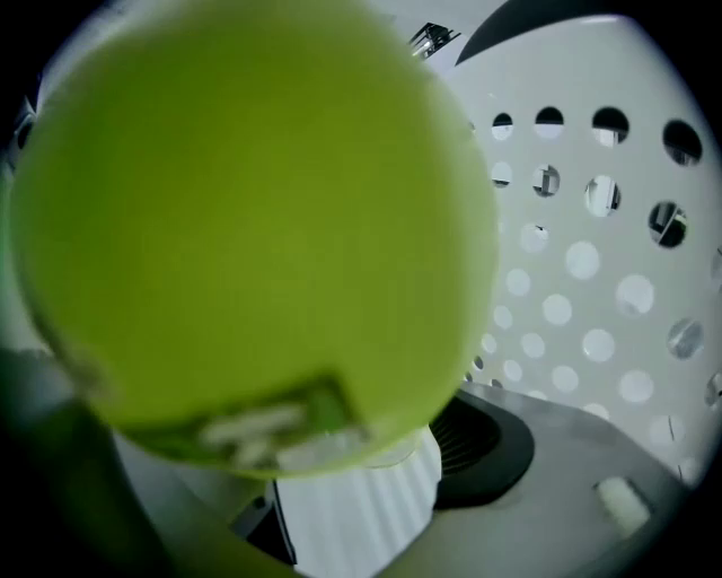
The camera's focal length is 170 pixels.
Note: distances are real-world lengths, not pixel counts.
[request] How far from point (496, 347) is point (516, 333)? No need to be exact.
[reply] roughly 12 centimetres
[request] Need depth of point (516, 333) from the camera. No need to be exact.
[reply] roughly 57 centimetres
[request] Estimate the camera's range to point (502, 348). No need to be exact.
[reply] roughly 55 centimetres
